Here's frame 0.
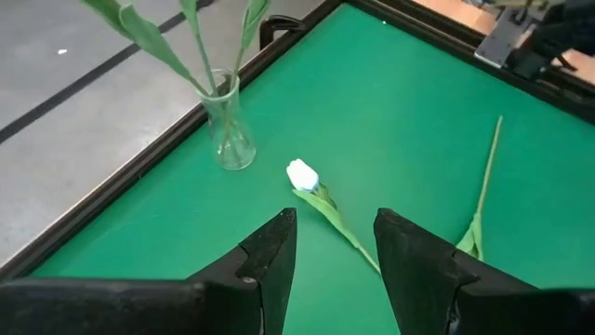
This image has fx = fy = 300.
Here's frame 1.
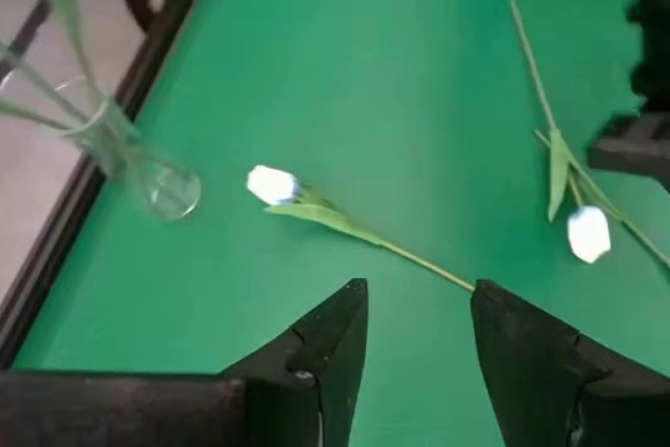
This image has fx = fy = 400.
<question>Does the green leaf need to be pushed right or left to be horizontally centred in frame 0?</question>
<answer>right</answer>
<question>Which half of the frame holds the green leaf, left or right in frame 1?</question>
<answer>right</answer>
